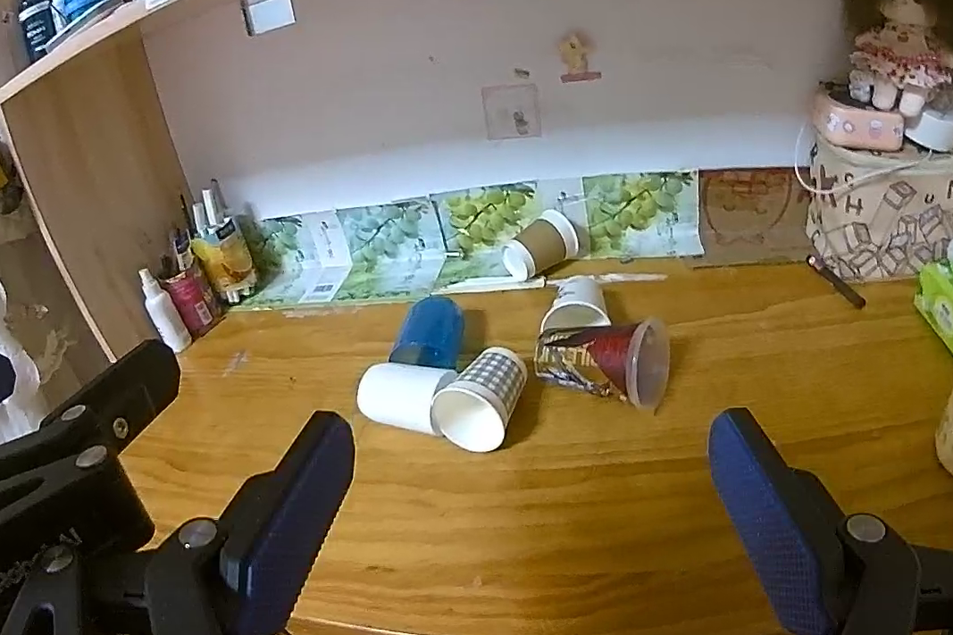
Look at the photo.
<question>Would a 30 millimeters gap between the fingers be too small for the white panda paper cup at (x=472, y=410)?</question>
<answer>Yep</answer>
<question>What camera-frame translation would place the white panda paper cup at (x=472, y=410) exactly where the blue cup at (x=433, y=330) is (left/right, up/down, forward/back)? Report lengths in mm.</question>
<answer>left: 53, up: 58 and forward: 104</answer>
